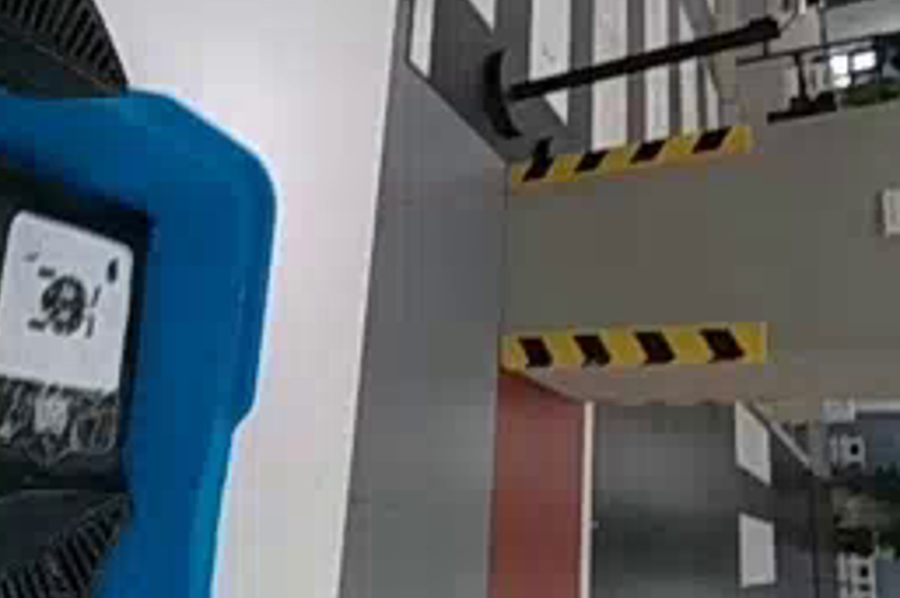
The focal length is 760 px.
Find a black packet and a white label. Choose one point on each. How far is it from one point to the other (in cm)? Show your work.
Black packet: pixel (26, 403), depth ≈ 29.1 cm
White label: pixel (57, 344), depth ≈ 30.8 cm
Difference in the image plane ≈ 2.2 cm
Depth difference = 30.8 - 29.1 = 1.7 cm
Straight-line distance = √(difference in the image plane² + depth difference²) = √(2.2² + 1.7²) = 2.8 cm
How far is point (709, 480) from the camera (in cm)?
491.3
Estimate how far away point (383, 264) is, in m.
1.92
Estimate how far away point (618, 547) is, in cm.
325.8
